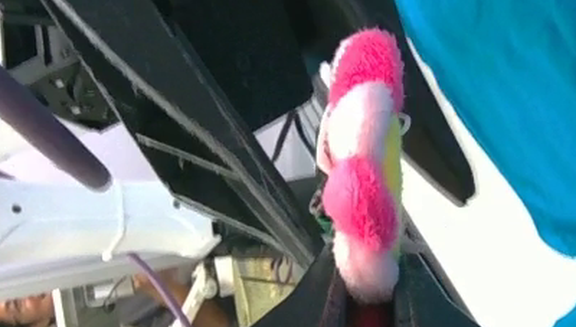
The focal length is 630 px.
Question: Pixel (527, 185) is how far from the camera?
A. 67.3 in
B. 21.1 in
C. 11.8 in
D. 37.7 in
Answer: C. 11.8 in

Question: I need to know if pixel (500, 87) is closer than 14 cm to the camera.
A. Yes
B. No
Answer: B. No

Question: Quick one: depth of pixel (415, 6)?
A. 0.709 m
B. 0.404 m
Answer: B. 0.404 m

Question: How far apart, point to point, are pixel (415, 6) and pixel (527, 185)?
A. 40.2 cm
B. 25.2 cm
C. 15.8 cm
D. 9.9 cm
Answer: C. 15.8 cm

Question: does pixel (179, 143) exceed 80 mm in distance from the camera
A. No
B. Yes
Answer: B. Yes

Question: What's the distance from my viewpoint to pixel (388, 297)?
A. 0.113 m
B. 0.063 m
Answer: A. 0.113 m

